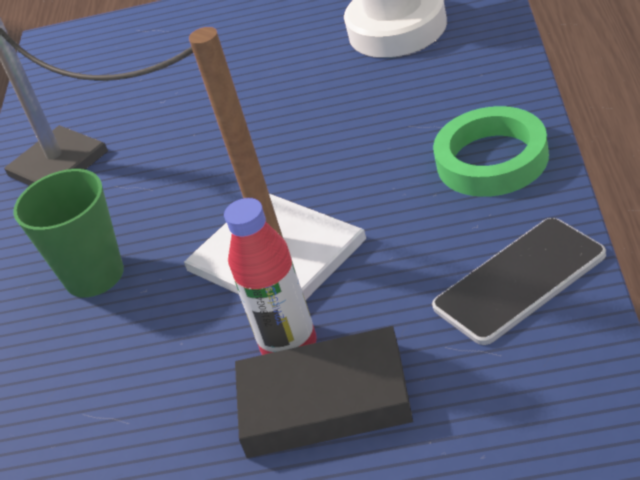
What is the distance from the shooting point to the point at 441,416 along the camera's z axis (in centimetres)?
93.2

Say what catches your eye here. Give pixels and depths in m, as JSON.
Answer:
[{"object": "box", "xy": [321, 392], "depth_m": 0.944}, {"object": "bottle", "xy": [266, 280], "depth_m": 0.948}]

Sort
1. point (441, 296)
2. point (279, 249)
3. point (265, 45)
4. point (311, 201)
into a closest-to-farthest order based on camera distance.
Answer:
point (279, 249) < point (441, 296) < point (311, 201) < point (265, 45)

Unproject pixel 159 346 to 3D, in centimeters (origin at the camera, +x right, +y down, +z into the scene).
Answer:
(-14.2, 9.4, 106.0)

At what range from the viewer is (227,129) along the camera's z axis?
3.300ft

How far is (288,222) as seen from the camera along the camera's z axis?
1.125m

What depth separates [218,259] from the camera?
1.107 meters

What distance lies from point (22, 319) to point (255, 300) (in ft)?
0.927

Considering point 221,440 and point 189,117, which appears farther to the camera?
point 189,117

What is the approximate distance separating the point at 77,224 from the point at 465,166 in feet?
1.172

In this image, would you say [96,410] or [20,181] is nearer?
[96,410]

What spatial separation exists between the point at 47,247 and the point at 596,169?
124.1 cm

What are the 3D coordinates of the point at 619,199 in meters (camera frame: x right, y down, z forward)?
(0.501, -0.068, 2.012)

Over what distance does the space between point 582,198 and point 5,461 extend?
55.1cm

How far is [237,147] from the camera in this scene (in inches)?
40.08

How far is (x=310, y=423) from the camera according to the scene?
92.4 centimetres

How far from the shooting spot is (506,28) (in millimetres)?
1313

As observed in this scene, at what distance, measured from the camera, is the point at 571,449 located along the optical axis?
34.75 inches
